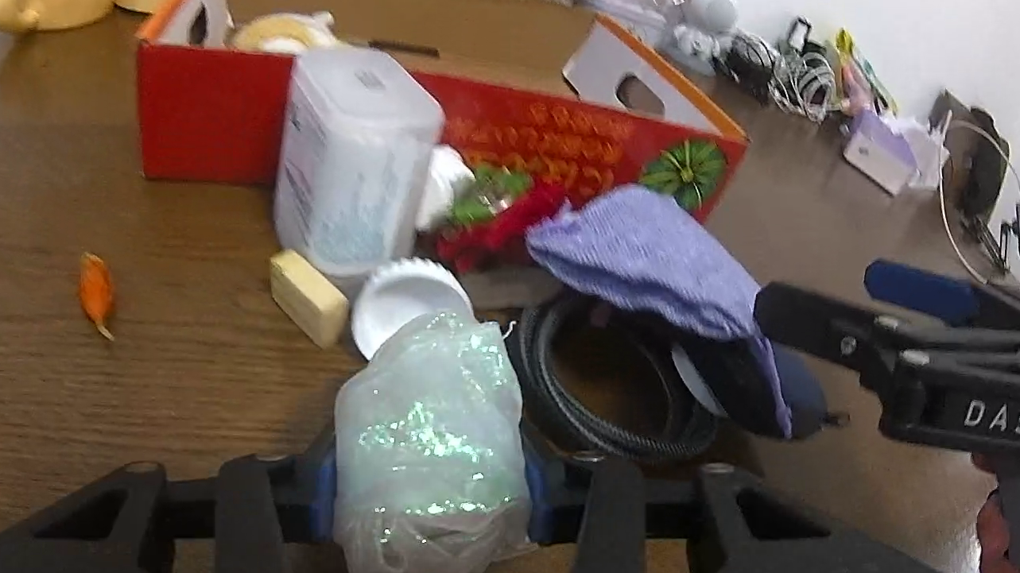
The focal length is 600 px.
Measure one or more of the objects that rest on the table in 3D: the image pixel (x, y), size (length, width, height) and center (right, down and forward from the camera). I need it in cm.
1. beige rectangular block: [312, 301], [3.4, 0.9, 2.4], [-7.3, 0.7, 20.4] cm

